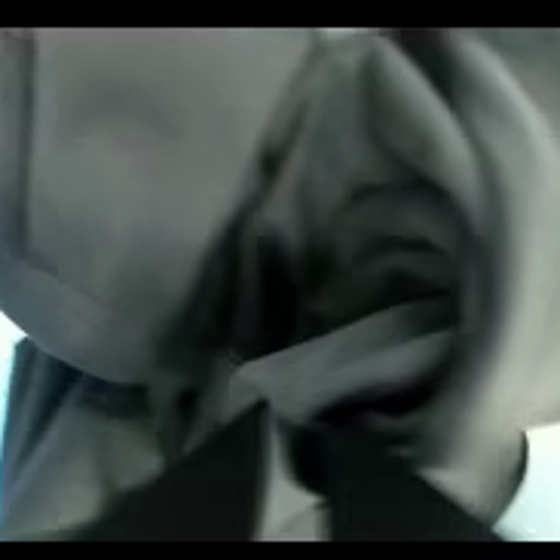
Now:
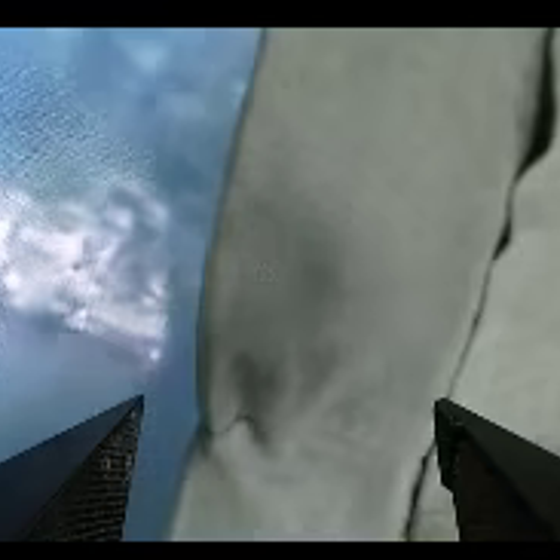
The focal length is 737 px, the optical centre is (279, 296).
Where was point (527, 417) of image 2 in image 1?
out of view
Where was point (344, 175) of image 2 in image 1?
out of view
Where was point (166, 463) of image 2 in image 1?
out of view
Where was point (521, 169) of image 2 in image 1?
out of view
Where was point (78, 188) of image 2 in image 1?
out of view
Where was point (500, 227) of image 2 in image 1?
out of view
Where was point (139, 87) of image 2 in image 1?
out of view
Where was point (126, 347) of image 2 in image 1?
out of view
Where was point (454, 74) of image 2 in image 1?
out of view
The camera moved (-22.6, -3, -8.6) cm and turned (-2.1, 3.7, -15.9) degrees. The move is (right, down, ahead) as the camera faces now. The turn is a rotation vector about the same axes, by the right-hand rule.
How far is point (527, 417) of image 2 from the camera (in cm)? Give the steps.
In image 1: out of view, so can't triangulate
Depth by eye: about 30.1 cm
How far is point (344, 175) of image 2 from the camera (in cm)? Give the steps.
In image 1: out of view, so can't triangulate
Depth by eye: about 19.5 cm
